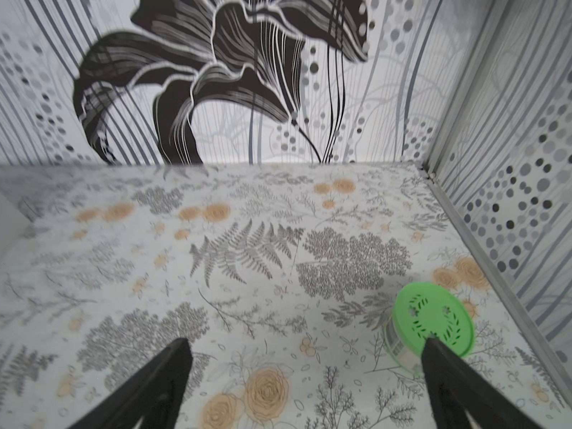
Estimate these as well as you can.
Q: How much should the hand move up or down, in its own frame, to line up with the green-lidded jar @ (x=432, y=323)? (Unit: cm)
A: The TCP, moving up or down in gripper coordinates to center on the green-lidded jar @ (x=432, y=323), needs to go 8.6 centimeters down.
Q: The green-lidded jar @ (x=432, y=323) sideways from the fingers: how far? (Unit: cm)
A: The left/right displacement of the green-lidded jar @ (x=432, y=323) relative to the tool tip is 11.0 centimeters to the right.
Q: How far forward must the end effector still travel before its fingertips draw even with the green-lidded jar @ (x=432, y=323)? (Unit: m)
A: The fingertips would draw even with the green-lidded jar @ (x=432, y=323) after a forward move of 0.087 meters.
